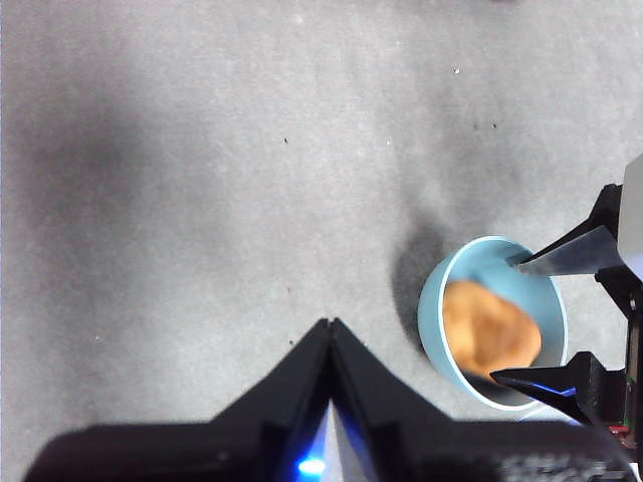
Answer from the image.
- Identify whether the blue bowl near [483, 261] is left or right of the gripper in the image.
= right
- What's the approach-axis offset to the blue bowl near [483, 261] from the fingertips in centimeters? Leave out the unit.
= 22.2
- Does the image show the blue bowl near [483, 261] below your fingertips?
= no
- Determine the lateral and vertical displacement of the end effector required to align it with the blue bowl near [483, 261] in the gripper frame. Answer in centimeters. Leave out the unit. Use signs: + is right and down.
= 11.9, 6.8
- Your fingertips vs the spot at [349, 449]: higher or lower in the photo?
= higher
